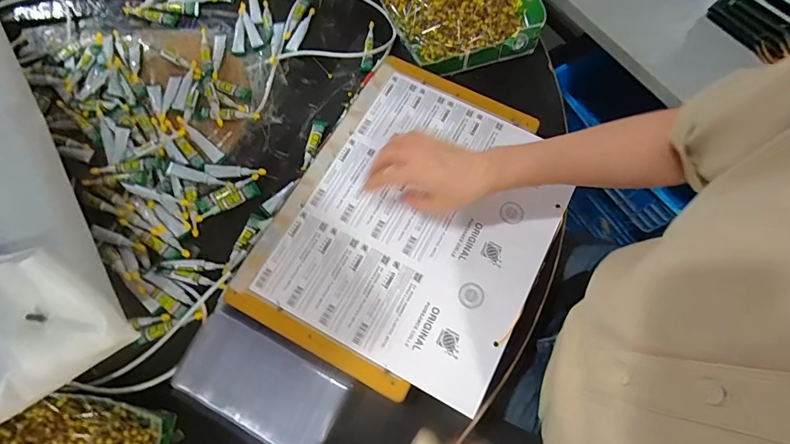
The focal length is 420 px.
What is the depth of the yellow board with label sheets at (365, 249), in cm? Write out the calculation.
Endpoints: (497, 101), (339, 369)
True span ≈ 36.7 cm
Apparent span = √((497 − 339)² + (369 − 101)²) = 311 px
Depth = focal length × true span ÷ apparent span = 420 × 36.7 ÷ 311 = 49.6 cm
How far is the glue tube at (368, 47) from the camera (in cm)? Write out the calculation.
Endpoints: (374, 22), (364, 72)
True span ≈ 7.4 cm
Apparent span = √((374 − 364)² + (72 − 22)²) = 51 px
Depth = focal length × true span ÷ apparent span = 420 × 7.4 ÷ 51 = 60.9 cm
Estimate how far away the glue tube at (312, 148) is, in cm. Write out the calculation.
Endpoints: (321, 120), (302, 170)
True span ≈ 7.1 cm
Apparent span = √((321 − 302)² + (170 − 120)²) = 53 px
Depth = focal length × true span ÷ apparent span = 420 × 7.1 ÷ 53 = 56.3 cm
